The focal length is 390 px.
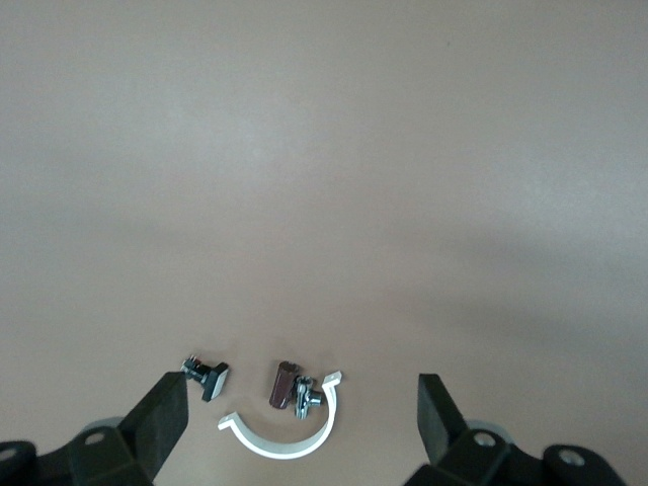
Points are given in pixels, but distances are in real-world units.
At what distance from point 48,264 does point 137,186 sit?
18.7cm

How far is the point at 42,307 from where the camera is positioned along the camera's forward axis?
58.6 centimetres

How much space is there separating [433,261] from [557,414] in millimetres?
281

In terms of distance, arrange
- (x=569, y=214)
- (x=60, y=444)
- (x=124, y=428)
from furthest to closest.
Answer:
(x=60, y=444)
(x=569, y=214)
(x=124, y=428)

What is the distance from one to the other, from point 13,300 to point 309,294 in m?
0.45

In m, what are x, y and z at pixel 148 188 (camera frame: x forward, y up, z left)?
(0.543, 0.081, 0.248)

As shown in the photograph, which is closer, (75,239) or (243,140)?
(243,140)

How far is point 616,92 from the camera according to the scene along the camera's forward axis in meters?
0.47

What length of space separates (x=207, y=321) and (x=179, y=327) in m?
0.04

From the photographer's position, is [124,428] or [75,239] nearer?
[124,428]

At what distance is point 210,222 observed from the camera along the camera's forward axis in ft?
1.78

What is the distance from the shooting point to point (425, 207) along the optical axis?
51.3 cm

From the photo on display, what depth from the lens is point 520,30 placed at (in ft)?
1.54

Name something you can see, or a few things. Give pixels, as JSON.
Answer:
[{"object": "white clamp ring", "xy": [286, 452]}]

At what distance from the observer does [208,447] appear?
1.966ft

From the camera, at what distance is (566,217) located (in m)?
0.50

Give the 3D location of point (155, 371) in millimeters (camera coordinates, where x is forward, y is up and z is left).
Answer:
(586, -186, 258)

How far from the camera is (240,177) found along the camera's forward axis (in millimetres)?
528
